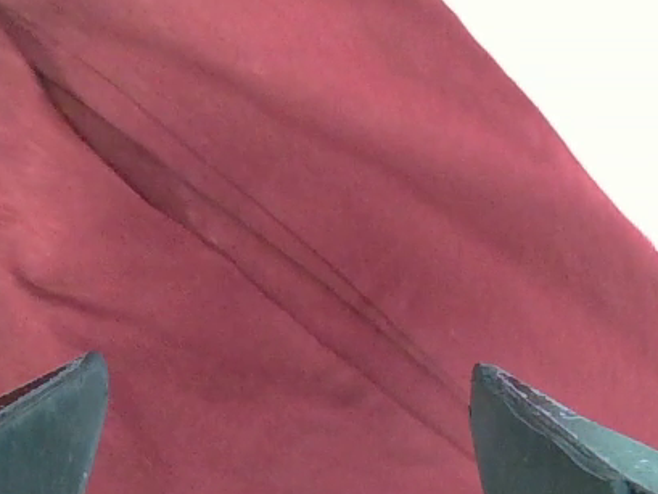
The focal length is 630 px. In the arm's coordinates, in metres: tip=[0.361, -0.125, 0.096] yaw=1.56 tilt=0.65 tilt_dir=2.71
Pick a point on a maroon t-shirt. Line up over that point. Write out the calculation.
Maroon t-shirt: pixel (201, 147)
Spot straight below the gripper: (227, 283)
Error right in the image ≈ -0.008 m
Error up in the image ≈ 0.048 m
Image right, in the arm's axes = (cos(yaw), sin(yaw)) = (cos(1.56), sin(1.56)) = (0.011, 1.000)
Image up, in the arm's axes = (-sin(yaw), cos(yaw)) = (-1.000, 0.011)
Move = error right * image right + error up * image up = -0.008 * (0.011, 1.000) + 0.048 * (-1.000, 0.011) = (-0.048, -0.007) m
New position = tip + move = (0.361, -0.125) + (-0.048, -0.007) = (0.313, -0.132) m
Length of the move = sqrt((-0.048)^2 + (-0.007)^2) = 0.049 m
Lined up to begin with (within 0.02 m)? 0.049 >= 0.02, so no
